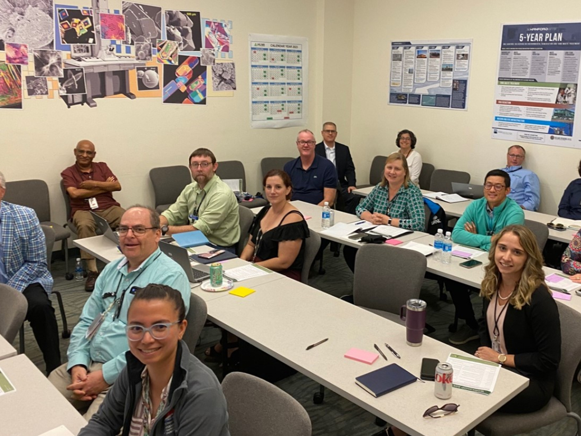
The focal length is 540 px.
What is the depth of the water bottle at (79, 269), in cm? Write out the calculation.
Edge pixels: (79, 257), (79, 279)
Physical size ≈ 21.1 cm
Size in pixels = 279 − 257 = 22 px
Distance from the camera = focal length × physical size ÷ size in pixels = 540 × 21.1 ÷ 22 = 517.9 cm
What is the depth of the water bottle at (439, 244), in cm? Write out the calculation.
Edge pixels: (439, 228), (437, 260)
Physical size ≈ 22.5 cm
Size in pixels = √((439 − 437)² + (260 − 228)²) = 32 px
Distance from the camera = focal length × physical size ÷ size in pixels = 540 × 22.5 ÷ 32 = 379.7 cm
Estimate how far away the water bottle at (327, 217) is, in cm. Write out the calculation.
Edge pixels: (327, 201), (327, 228)
Physical size ≈ 22.1 cm
Size in pixels = 228 − 201 = 27 px
Distance from the camera = focal length × physical size ÷ size in pixels = 540 × 22.1 ÷ 27 = 442.0 cm
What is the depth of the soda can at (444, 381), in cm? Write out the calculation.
Edge pixels: (444, 362), (442, 399)
Physical size ≈ 14.0 cm
Size in pixels = √((444 − 442)² + (399 − 362)²) = 37 px
Distance from the camera = focal length × physical size ÷ size in pixels = 540 × 14.0 ÷ 37 = 204.3 cm
